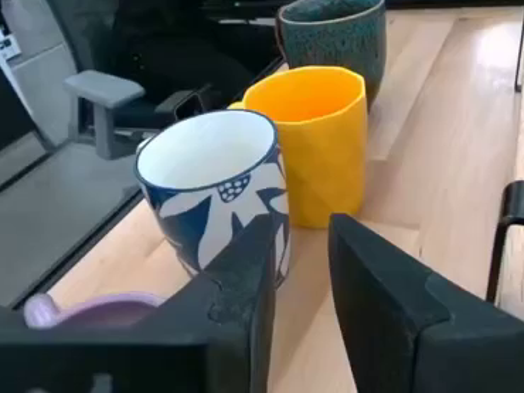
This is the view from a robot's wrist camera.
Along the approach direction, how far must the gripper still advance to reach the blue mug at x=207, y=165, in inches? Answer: Roughly 6.3 inches.
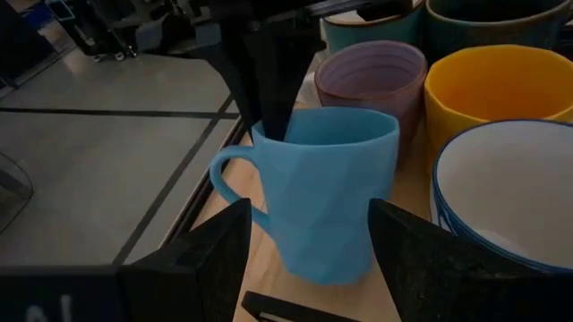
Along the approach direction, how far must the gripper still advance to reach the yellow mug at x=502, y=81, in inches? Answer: Roughly 5.2 inches.
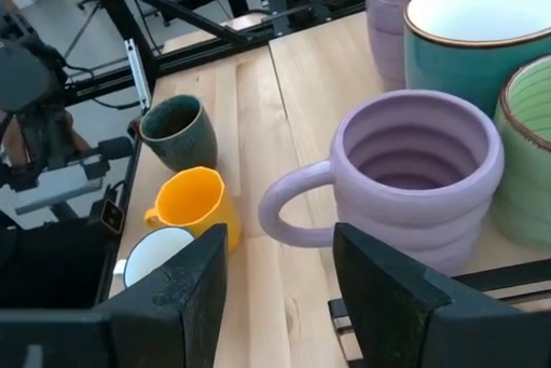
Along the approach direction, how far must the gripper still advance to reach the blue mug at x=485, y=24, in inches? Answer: Roughly 5.0 inches.
